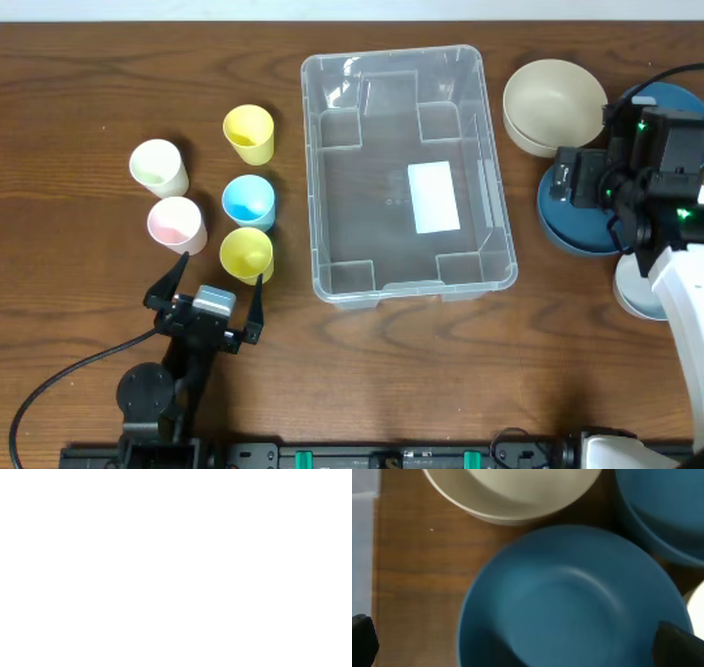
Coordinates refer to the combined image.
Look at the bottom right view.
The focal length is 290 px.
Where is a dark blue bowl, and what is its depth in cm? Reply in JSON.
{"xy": [570, 610], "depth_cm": 26.9}
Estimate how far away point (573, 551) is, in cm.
25.3
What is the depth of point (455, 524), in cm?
29.4
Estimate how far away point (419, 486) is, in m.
0.307
